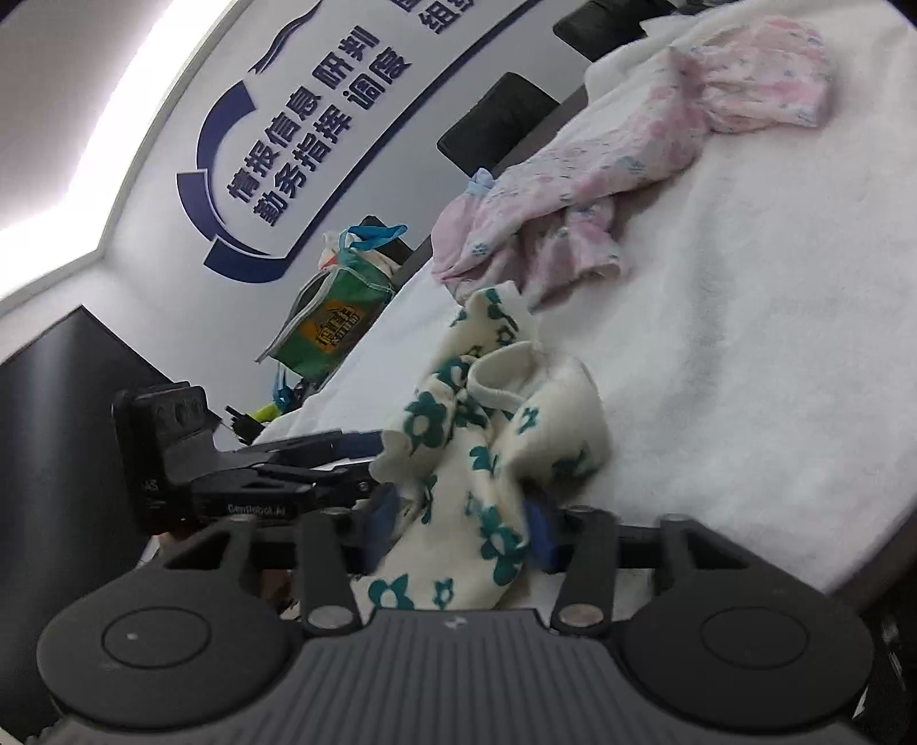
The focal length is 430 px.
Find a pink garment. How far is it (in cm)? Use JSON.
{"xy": [536, 231], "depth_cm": 25.5}
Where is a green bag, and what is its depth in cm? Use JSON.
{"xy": [332, 311], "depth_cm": 82.9}
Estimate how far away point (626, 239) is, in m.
0.238
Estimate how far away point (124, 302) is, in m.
2.510
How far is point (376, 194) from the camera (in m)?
2.511
